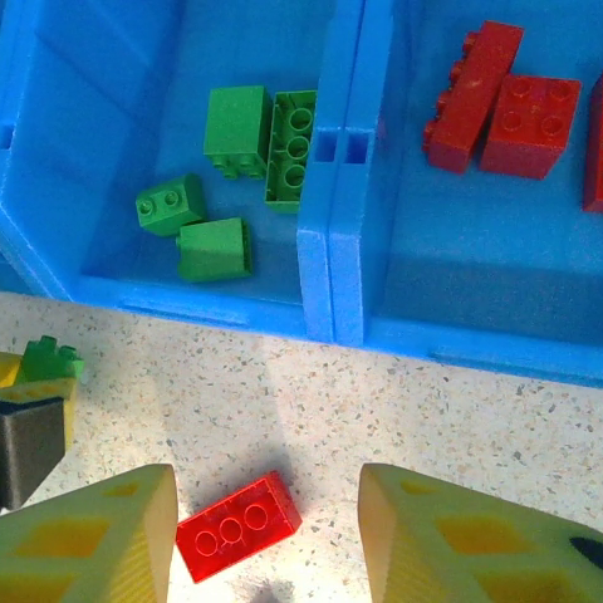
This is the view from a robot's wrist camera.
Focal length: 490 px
Question: Using screen coordinates where y increases downward, is the dy needed to move a cursor from the larger green lego near x=295, y=107 to the red lego near x=259, y=515 positive or negative?
Answer: positive

Question: Scanning this photo from bottom to top, which do you reach first, the larger green lego near x=295, y=107 or the red lego near x=259, y=515?
Answer: the red lego

